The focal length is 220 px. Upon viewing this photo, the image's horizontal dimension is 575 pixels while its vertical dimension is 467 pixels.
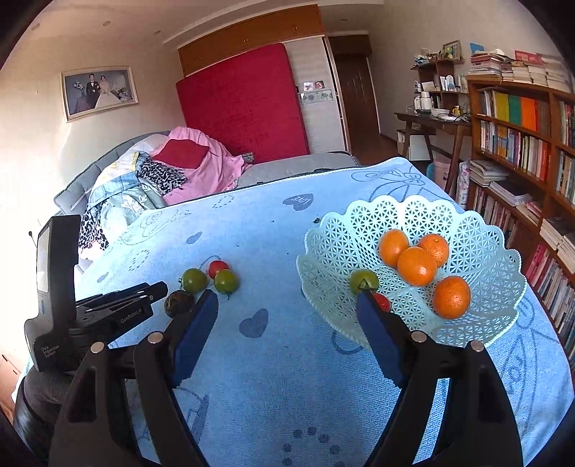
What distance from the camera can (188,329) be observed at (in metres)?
0.080

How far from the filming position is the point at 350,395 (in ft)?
0.426

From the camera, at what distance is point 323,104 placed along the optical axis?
112.83 inches

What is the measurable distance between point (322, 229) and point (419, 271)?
0.109 meters

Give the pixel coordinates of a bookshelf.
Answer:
(521, 151)

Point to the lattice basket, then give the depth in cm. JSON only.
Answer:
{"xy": [467, 223], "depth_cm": 19.0}

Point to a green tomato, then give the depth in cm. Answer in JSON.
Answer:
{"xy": [364, 282], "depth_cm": 18.6}

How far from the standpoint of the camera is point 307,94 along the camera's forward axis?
2816 mm

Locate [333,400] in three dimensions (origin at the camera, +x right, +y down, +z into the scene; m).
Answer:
(0.037, 0.125, 0.130)

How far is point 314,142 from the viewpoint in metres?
3.107

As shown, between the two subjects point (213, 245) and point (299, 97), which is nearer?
point (213, 245)

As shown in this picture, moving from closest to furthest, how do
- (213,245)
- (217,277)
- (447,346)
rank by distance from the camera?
(447,346)
(217,277)
(213,245)

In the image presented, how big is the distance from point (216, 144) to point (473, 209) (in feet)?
8.180

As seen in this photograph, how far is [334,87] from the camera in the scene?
2.738 m

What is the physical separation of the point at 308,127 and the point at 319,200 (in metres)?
3.038

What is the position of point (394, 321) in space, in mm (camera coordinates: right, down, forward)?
(47, 37, 81)

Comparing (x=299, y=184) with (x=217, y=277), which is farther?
(x=299, y=184)

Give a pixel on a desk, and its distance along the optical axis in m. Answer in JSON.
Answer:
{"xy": [431, 122], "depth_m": 1.325}

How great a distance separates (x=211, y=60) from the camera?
2577 mm

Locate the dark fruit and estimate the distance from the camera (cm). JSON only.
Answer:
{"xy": [179, 303], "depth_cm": 23.2}

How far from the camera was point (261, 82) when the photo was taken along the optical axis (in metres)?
2.496

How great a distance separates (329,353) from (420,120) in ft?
7.001
